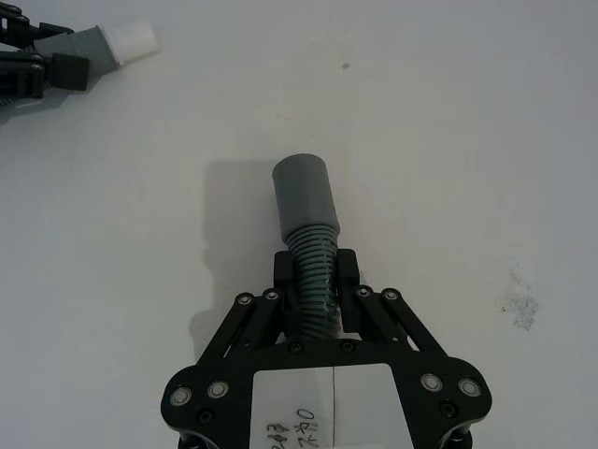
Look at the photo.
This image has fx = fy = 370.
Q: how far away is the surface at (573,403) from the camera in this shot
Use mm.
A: 154 mm
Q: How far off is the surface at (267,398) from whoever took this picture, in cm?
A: 10.2 cm
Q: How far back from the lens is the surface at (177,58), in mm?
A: 228 mm
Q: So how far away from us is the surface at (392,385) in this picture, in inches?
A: 4.1 in
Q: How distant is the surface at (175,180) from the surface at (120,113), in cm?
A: 5.8 cm
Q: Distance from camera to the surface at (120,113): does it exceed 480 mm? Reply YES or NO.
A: NO
